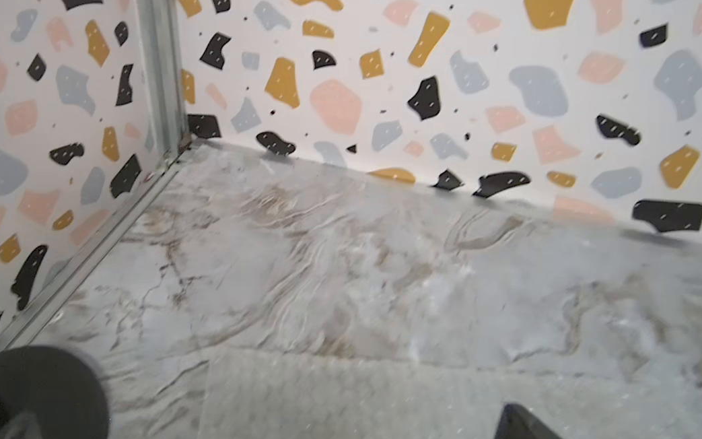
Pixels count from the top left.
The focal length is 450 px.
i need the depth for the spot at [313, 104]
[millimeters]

476

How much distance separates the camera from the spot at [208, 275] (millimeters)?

368

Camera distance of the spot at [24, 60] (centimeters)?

30.5

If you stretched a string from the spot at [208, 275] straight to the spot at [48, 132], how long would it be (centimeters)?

18.3

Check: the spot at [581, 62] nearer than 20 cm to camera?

no

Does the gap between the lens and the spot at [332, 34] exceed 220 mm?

yes

